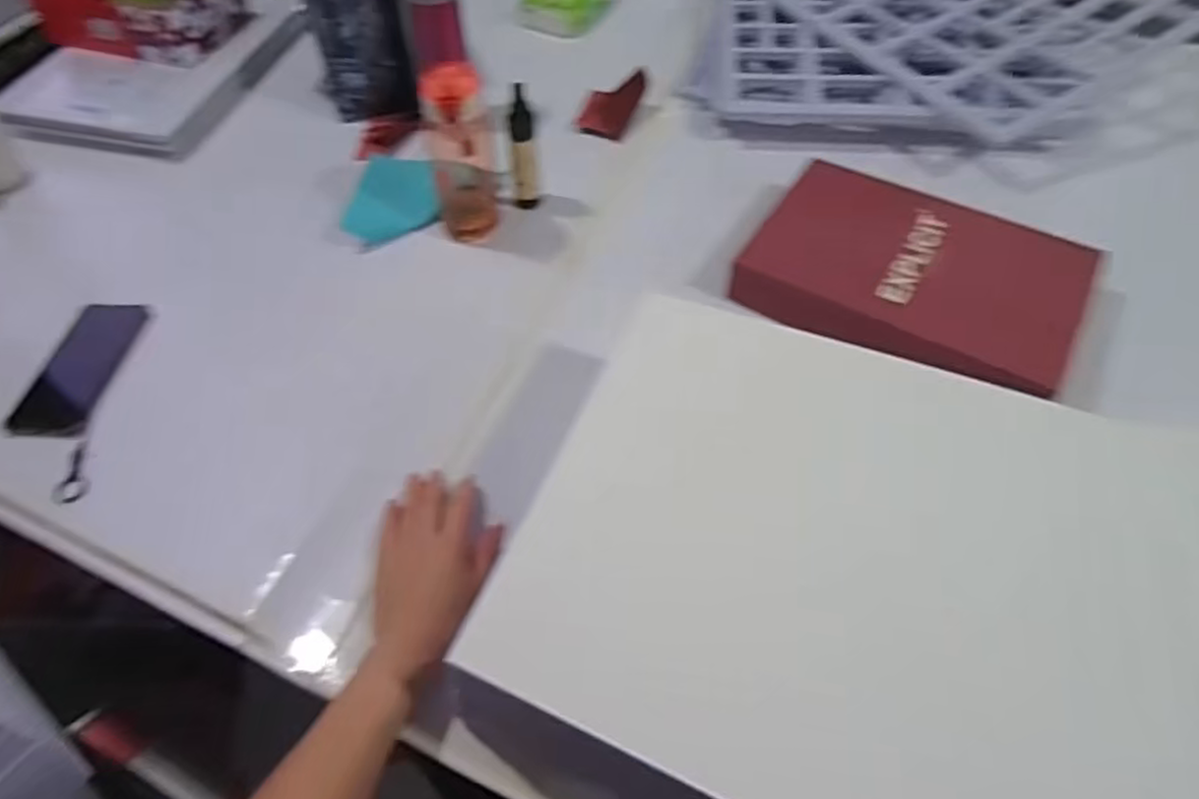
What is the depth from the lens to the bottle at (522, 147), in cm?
82.9
